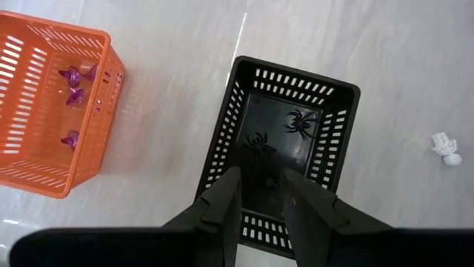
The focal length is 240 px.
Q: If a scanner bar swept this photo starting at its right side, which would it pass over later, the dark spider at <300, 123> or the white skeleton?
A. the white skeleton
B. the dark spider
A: B. the dark spider
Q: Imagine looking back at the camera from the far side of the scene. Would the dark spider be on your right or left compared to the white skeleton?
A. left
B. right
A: B. right
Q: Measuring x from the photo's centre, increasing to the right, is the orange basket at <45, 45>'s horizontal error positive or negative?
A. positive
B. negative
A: B. negative
